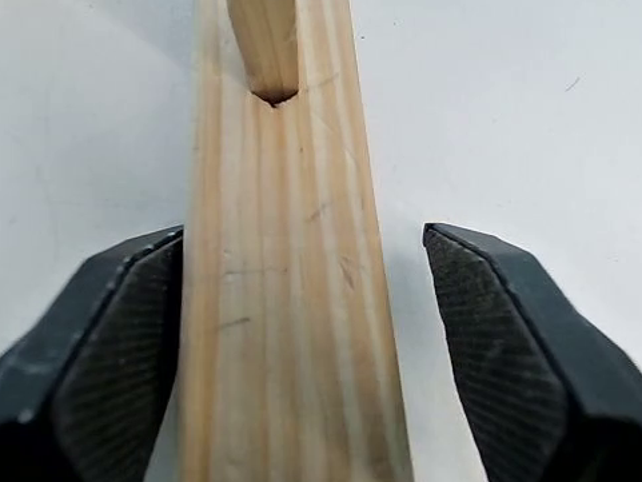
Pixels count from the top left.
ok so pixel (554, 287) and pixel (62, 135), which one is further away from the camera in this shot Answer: Pixel (62, 135).
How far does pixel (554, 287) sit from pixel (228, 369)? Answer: 5.7 cm.
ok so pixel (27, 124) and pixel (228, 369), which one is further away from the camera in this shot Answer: Pixel (27, 124).
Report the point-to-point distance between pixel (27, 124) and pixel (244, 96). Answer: 6.8 cm.
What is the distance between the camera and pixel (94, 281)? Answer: 7.0 cm.
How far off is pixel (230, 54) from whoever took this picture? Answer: 9.4 cm.
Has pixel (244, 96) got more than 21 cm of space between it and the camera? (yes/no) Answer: No.
